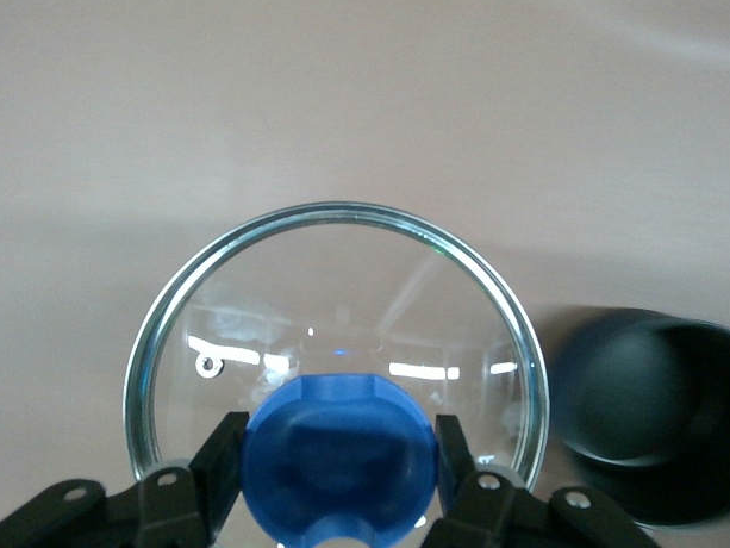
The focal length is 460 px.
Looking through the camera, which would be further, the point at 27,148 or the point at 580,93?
the point at 27,148

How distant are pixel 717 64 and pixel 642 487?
37.5 centimetres

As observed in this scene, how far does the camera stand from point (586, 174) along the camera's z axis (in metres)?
0.418

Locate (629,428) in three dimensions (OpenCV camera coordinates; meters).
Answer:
(0.240, 0.140, 0.412)

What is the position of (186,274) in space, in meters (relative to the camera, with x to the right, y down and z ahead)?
(-0.071, 0.000, 0.185)

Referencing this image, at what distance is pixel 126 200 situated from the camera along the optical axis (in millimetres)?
467

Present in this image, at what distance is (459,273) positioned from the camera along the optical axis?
1.356 ft

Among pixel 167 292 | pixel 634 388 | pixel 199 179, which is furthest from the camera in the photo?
pixel 199 179

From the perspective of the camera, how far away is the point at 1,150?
47.6 centimetres

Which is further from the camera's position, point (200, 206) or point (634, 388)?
point (200, 206)

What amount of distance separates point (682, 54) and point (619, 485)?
0.382 metres

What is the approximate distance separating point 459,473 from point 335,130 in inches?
14.73

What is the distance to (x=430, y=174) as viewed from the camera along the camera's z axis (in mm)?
433

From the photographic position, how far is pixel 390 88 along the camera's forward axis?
1.412ft

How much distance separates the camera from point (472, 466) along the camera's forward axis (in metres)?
0.122

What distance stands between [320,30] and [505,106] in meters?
0.186

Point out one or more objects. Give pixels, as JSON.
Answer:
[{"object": "glass lid", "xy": [334, 344]}]

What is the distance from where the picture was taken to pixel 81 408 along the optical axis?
493 millimetres
